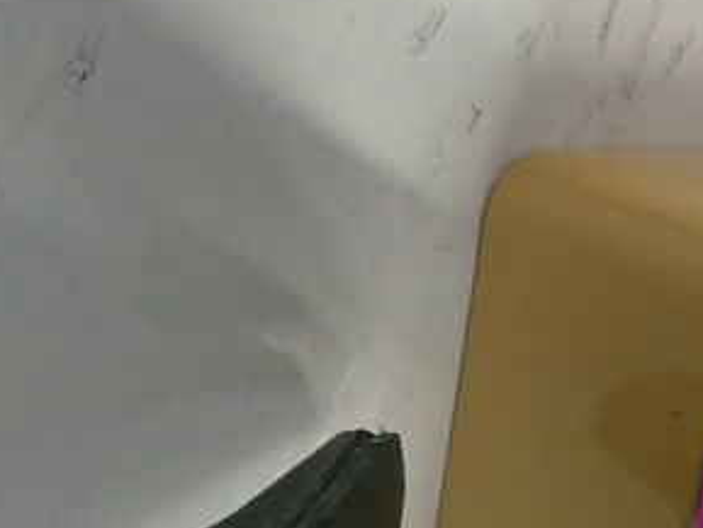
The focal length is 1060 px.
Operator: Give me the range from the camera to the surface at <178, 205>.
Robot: about 14.2 cm
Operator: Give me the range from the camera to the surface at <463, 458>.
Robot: about 17.9 cm
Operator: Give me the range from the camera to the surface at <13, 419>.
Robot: about 13.9 cm
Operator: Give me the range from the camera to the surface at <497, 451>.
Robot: about 17.1 cm
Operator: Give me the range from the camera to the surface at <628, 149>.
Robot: about 18.4 cm
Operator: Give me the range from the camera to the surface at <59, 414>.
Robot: about 14.2 cm
